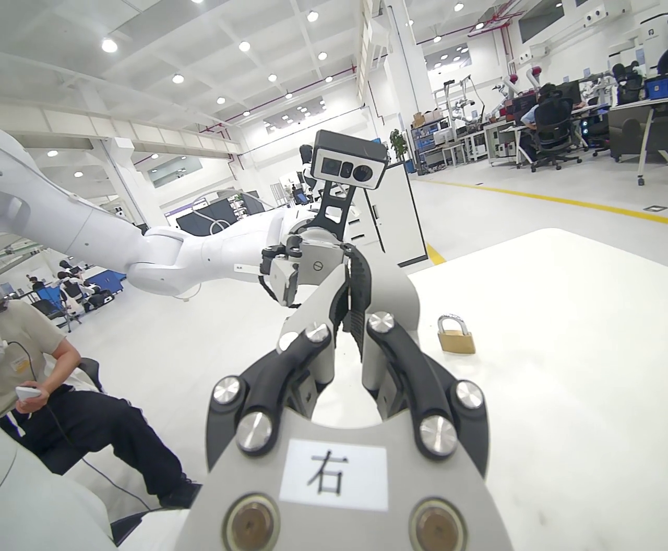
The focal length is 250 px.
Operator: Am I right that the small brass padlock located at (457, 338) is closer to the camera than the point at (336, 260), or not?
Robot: No
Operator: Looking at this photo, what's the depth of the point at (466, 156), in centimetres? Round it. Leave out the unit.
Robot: 595
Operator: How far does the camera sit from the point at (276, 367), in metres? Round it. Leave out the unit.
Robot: 0.08
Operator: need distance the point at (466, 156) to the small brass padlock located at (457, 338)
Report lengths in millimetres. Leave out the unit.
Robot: 6912
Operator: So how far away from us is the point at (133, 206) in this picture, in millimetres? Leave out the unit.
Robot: 5171
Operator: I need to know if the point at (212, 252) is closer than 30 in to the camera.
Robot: Yes
